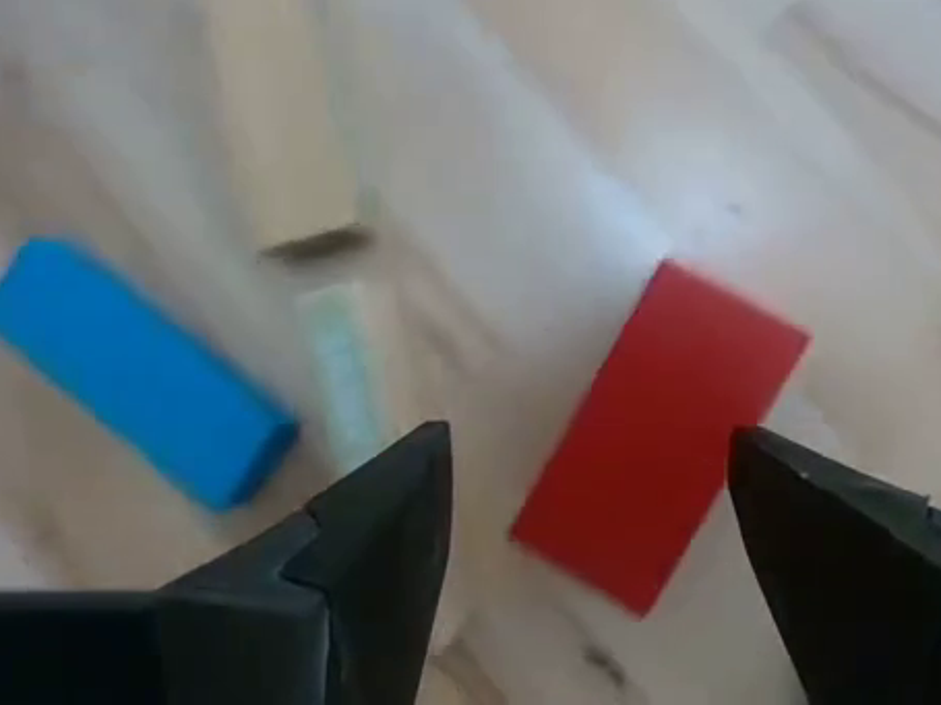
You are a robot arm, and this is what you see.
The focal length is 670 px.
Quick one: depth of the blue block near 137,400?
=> Close to 15.3 centimeters.
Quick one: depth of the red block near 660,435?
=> Close to 12.3 centimeters.
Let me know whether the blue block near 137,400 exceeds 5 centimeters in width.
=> no
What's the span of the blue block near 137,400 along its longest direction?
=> Roughly 8.0 centimeters at its longest.
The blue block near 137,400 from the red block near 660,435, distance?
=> About 11.8 centimeters apart.
